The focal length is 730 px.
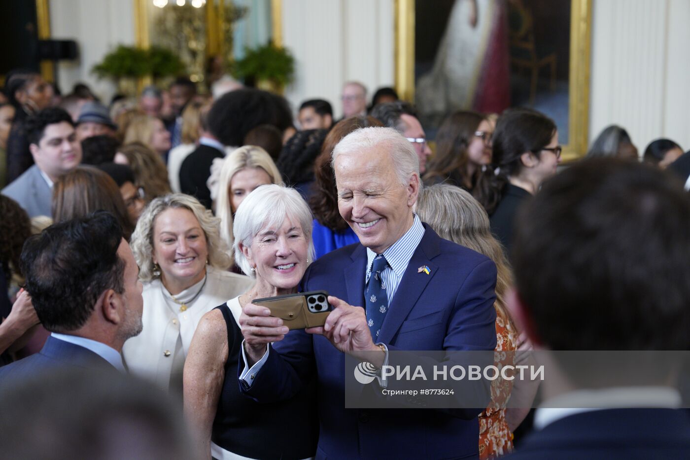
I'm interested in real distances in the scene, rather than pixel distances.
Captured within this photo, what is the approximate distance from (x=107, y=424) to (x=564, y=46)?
29.6 feet

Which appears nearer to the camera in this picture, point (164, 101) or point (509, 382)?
point (509, 382)

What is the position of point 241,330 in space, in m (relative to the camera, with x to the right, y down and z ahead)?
(-0.34, 0.32, 2.35)

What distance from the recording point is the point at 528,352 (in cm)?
298

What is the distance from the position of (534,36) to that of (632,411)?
8713 millimetres

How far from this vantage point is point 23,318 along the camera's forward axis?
3002 mm

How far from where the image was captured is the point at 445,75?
989cm

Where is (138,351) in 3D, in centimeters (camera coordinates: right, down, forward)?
(-92, 54, 325)

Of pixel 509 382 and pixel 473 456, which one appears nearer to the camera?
pixel 473 456

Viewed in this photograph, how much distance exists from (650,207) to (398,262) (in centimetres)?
140

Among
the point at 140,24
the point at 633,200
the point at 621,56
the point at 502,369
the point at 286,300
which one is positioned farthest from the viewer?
the point at 140,24

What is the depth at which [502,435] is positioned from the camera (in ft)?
9.44

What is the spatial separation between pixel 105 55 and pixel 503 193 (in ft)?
35.8

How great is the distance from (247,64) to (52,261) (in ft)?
29.3

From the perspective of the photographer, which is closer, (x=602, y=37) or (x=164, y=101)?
(x=602, y=37)

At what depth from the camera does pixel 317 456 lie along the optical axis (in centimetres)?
247

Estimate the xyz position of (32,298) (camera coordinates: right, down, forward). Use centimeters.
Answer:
(-100, 22, 233)

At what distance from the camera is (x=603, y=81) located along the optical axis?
28.8 ft

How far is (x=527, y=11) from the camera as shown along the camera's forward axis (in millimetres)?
9117

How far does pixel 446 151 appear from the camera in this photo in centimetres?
514

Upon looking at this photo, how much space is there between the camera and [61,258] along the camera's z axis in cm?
232

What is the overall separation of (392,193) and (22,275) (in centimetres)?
206

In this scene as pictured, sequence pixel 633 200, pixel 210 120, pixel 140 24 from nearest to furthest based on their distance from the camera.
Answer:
pixel 633 200 < pixel 210 120 < pixel 140 24
